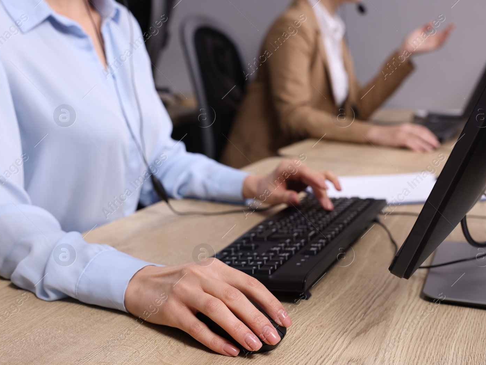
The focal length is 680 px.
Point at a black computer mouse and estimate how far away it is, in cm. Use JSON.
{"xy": [235, 342], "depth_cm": 75.9}
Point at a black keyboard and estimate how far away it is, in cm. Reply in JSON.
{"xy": [300, 241], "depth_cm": 94.2}
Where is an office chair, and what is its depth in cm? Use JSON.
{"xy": [213, 79], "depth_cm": 202.5}
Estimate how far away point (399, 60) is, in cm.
225.0
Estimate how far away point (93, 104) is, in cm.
114.8
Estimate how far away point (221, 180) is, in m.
1.266
